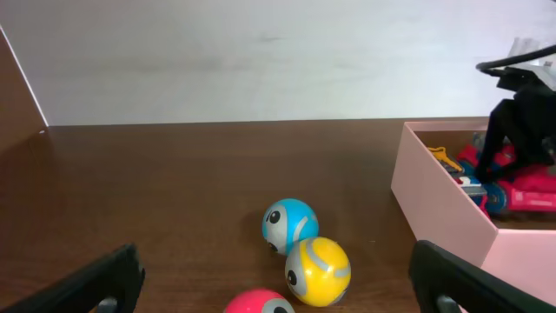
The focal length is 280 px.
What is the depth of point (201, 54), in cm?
56.2
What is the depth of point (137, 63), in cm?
57.2
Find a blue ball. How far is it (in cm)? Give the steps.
Location: (290, 223)
Edge pixels: (265, 238), (312, 209)
Span in the image = √((312 - 265)² + (238 - 209)²) = 55 px
Actual span ≈ 5.6 cm
Depth = focal length · actual span / span in the image = 280 · 5.6 / 55 = 28.5 cm
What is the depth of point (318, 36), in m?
0.545
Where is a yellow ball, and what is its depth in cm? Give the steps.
Location: (317, 263)
Edge pixels: (285, 272), (350, 272)
Span in the image = 350 - 285 = 65 px
Actual span ≈ 5.5 cm
Depth = focal length · actual span / span in the image = 280 · 5.5 / 65 = 23.7 cm
